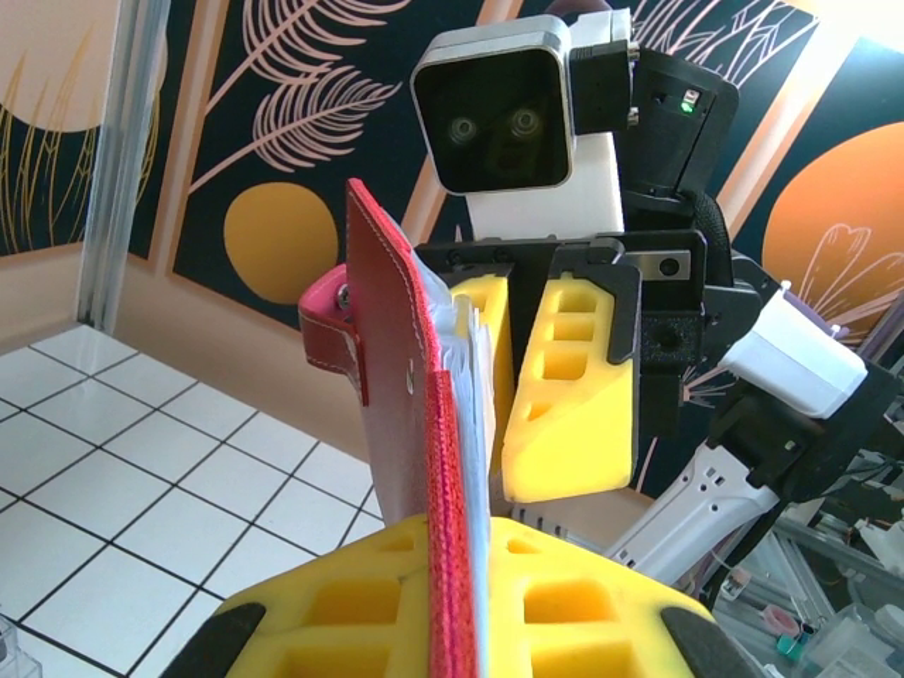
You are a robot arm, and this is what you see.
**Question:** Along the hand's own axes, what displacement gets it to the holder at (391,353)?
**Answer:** 0.5 inches to the left, then 0.8 inches up, then 1.2 inches forward

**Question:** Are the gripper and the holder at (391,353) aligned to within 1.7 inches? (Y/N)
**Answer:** Y

